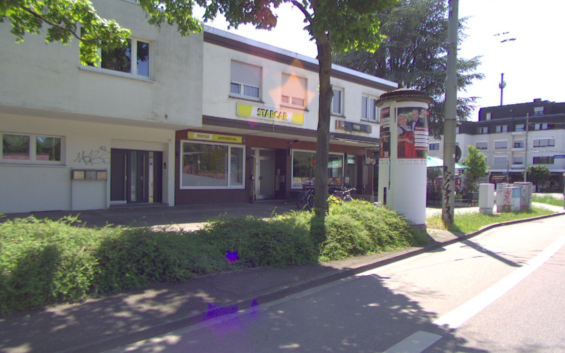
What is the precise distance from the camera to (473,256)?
9.44m

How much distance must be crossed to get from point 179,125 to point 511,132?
76092 millimetres

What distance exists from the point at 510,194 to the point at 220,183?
47.1 feet

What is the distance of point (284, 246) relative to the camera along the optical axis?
24.2 ft

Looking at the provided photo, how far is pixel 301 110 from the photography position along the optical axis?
62.9 ft

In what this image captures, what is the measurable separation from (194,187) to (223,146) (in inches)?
158

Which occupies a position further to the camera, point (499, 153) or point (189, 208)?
point (499, 153)

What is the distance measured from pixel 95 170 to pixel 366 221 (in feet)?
31.6

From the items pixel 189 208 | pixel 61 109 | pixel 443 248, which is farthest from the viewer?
pixel 189 208

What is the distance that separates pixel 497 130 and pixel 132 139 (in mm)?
77261

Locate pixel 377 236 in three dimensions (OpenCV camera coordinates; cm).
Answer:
(210, 129, 942)

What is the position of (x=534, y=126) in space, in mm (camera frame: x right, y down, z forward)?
(42488, -8085, 74892)

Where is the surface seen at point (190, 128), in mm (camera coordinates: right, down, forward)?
(-3923, -1947, 17160)

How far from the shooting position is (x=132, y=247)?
5.65 meters

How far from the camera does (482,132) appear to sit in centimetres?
8047

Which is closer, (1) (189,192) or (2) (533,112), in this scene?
(1) (189,192)

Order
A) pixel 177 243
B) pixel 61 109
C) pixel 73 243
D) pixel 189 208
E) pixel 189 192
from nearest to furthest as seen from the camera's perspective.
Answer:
pixel 73 243 → pixel 177 243 → pixel 61 109 → pixel 189 208 → pixel 189 192

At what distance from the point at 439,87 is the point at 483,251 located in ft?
87.7

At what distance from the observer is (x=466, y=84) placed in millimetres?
35694

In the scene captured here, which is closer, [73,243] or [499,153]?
[73,243]

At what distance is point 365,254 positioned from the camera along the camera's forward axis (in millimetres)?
8706

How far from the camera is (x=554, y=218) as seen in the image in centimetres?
2083

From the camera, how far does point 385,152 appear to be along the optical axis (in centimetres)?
1278
